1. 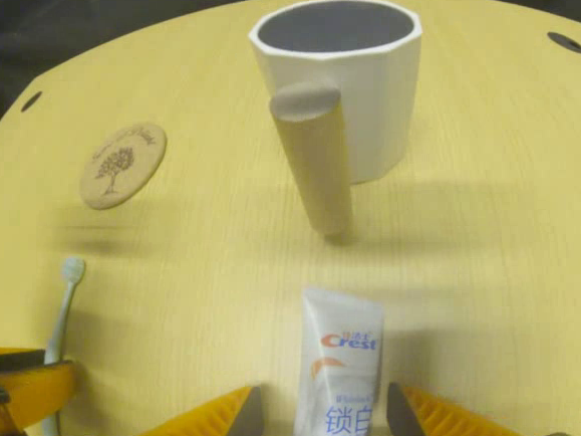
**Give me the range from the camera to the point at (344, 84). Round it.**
0.11 meters.

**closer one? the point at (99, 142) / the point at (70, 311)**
The point at (70, 311).

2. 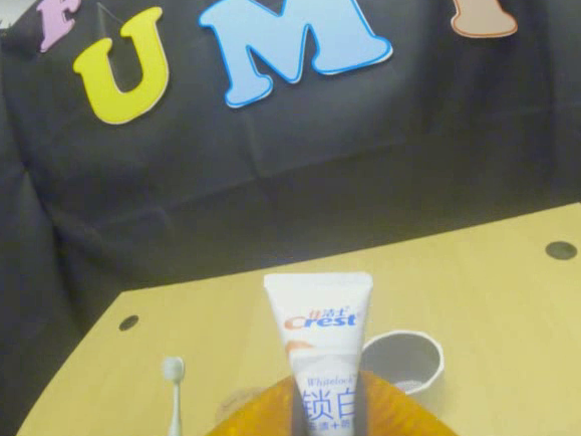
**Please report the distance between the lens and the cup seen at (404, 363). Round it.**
0.24 meters.

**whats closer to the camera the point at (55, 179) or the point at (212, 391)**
The point at (212, 391).

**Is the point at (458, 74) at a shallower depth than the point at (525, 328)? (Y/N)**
N.

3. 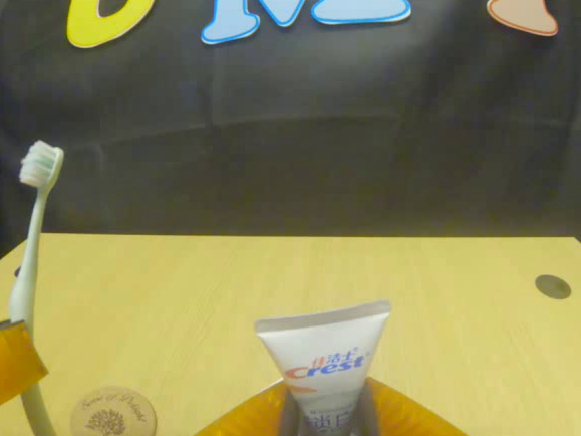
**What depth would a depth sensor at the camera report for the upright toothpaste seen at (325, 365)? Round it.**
0.10 meters.

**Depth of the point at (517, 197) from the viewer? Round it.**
0.45 meters.

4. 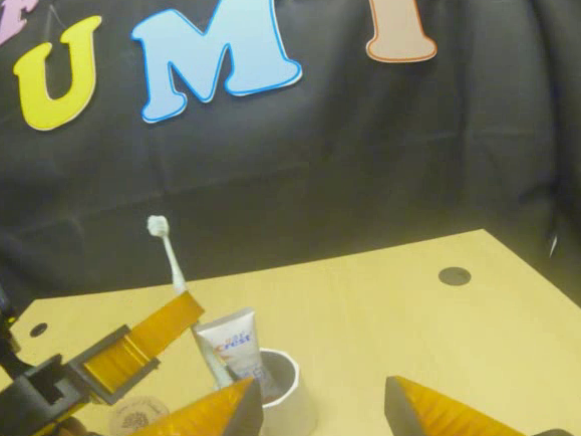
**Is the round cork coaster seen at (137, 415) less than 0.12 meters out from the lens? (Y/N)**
N.

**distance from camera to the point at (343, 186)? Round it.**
0.62 meters.

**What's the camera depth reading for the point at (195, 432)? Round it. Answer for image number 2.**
0.28 meters.

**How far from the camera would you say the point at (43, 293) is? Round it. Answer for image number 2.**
0.82 meters.

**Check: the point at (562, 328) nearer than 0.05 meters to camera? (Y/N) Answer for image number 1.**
N.

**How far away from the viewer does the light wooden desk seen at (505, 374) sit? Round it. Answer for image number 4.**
0.25 meters.

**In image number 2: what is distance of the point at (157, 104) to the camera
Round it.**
0.66 meters.

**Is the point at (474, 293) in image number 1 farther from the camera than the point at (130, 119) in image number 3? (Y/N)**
N.

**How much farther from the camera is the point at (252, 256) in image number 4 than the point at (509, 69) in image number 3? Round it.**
0.29 meters.

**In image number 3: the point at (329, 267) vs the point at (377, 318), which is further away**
The point at (329, 267).

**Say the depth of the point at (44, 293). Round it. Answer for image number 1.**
0.20 meters.

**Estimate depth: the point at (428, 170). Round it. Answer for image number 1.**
0.18 meters.

